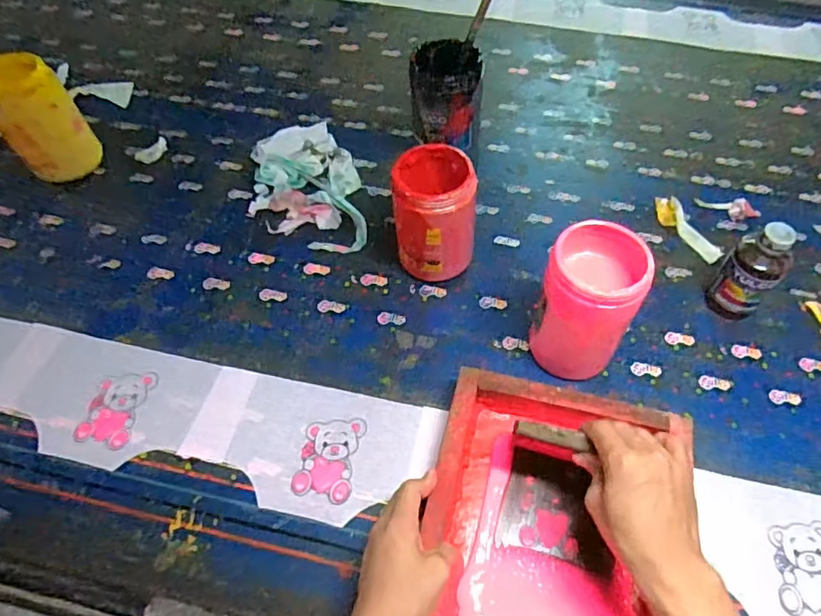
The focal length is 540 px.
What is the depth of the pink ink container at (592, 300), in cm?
55.8
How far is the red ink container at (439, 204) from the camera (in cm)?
65.1
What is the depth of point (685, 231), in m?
0.74
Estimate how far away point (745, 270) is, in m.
0.59
